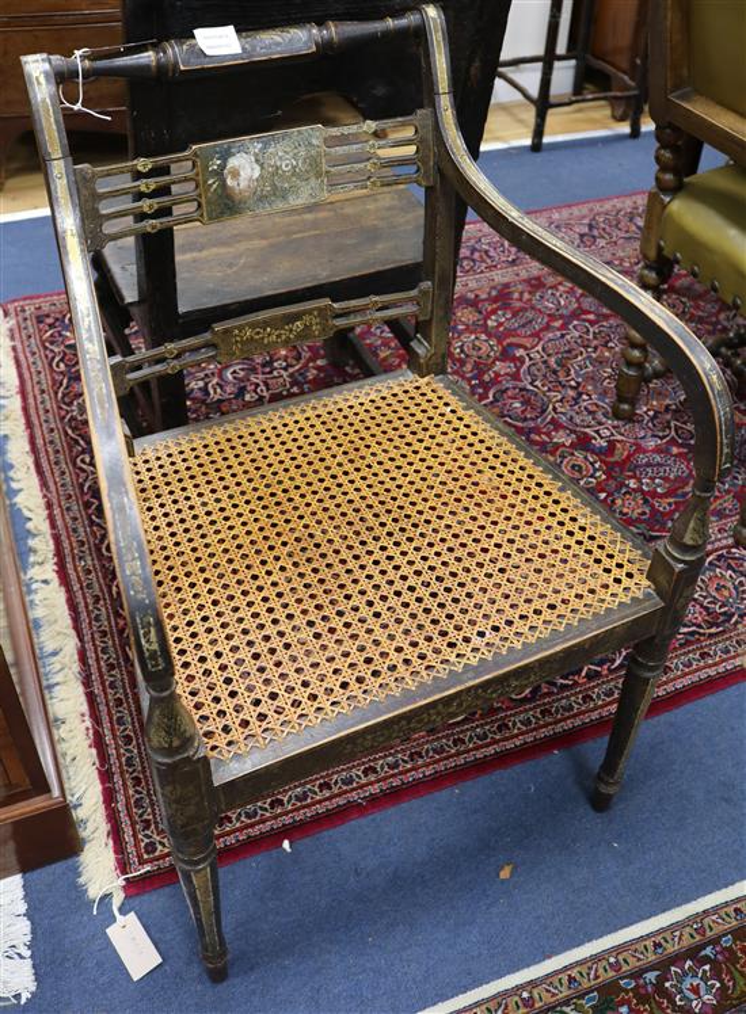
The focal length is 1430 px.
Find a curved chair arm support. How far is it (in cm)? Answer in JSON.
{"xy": [99, 385], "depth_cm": 129.8}
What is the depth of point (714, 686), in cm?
184.6
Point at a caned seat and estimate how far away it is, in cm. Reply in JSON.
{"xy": [361, 555], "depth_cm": 147.6}
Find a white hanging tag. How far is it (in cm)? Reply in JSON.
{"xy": [133, 945], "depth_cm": 156.3}
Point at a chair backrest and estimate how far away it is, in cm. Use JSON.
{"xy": [271, 189], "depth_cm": 151.2}
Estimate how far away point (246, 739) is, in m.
1.326
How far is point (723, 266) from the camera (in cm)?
194.2
